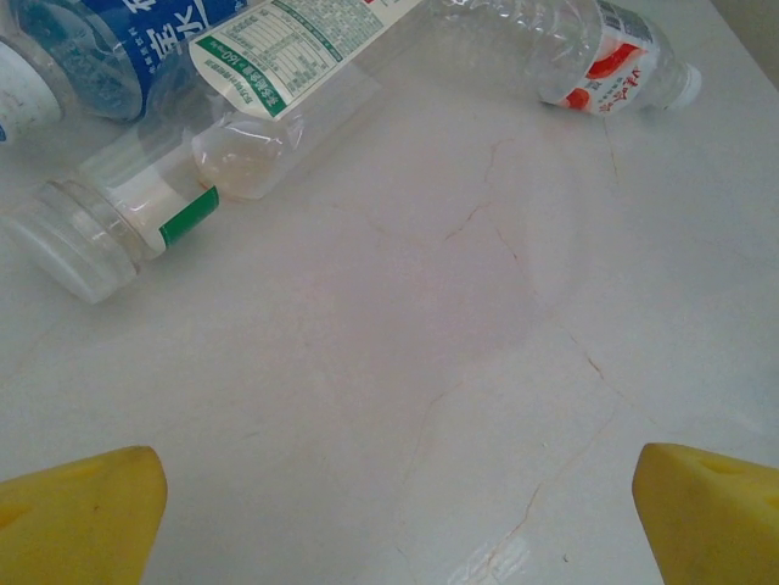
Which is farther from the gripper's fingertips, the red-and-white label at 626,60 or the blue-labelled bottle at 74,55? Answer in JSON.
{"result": "red-and-white label"}
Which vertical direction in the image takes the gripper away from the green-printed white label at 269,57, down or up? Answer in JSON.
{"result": "down"}
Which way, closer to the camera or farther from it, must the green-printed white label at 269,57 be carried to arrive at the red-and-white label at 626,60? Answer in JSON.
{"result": "farther"}
